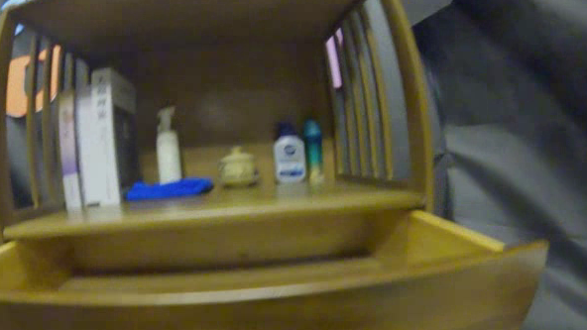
**Question:** Along the camera's optical axis, how much farther is the surface at column 269, row 77 than the surface at column 50, row 311, in mm?
**Answer:** The surface at column 269, row 77 sits 581 mm further back.

**Question:** Along the camera's optical axis, how much farther is the surface at column 235, row 73 than the surface at column 223, row 311, in mm?
**Answer:** The surface at column 235, row 73 sits 549 mm further back.

**Question:** Along the camera's optical axis, how much farther is the surface at column 238, row 118 than the surface at column 115, row 321, in mm?
**Answer:** The surface at column 238, row 118 sits 559 mm further back.

**Question:** What's the depth to the surface at column 455, row 92, in mm?
**Answer:** Roughly 937 mm.

**Question:** The surface at column 235, row 73 from the surface at column 238, row 118, distance, in mm?
**Answer:** Approximately 120 mm.

**Question:** need distance the surface at column 223, row 311 to the surface at column 269, row 77
Give it in mm.
**Answer:** About 639 mm, straight-line.

